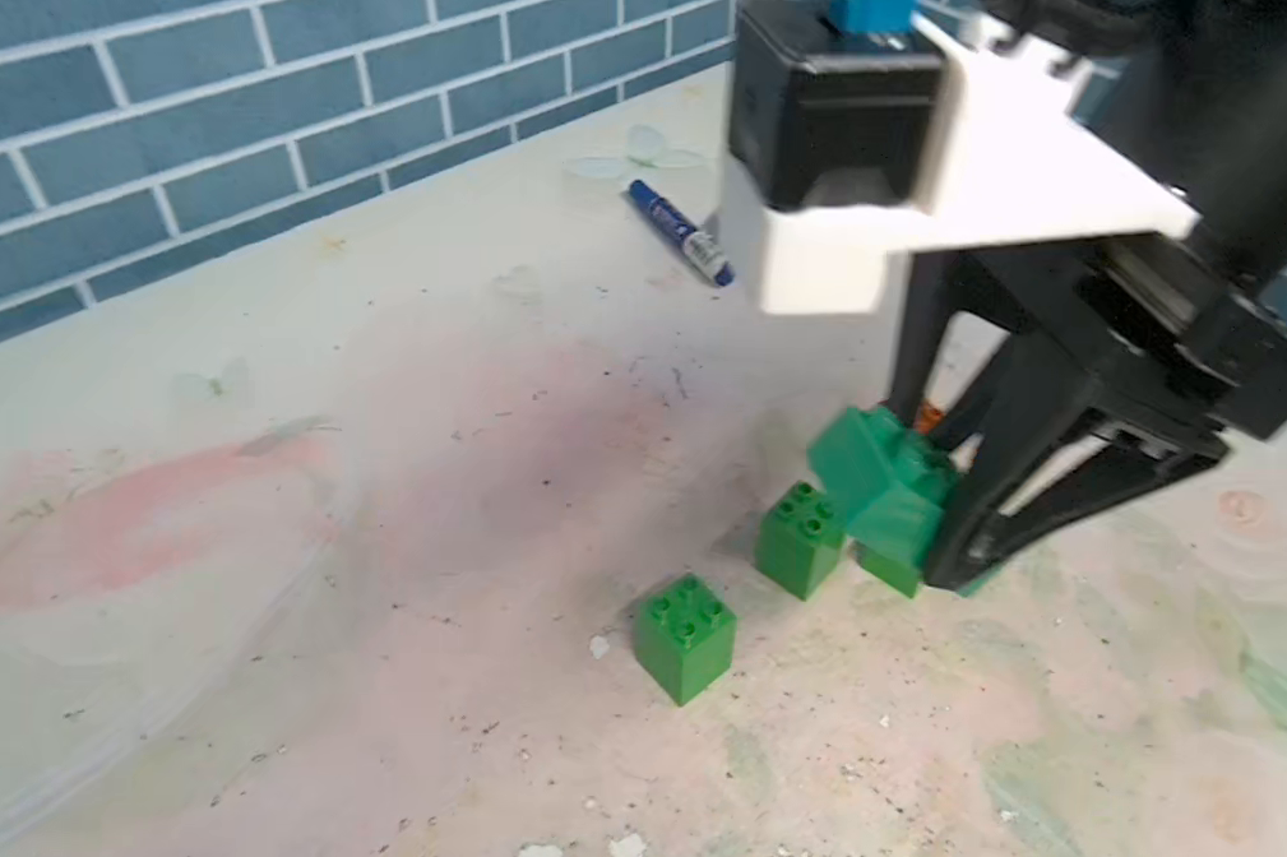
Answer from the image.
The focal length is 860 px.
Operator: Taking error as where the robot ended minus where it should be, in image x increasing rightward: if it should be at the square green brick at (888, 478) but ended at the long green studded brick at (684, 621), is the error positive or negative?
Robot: Negative.
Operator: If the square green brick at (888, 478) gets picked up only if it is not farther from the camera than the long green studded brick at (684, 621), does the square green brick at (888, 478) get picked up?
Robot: Yes.
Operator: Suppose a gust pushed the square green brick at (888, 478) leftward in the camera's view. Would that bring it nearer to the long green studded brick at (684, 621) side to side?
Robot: Yes.
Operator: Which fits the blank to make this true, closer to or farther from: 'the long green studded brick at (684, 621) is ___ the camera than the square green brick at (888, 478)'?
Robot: Farther from.
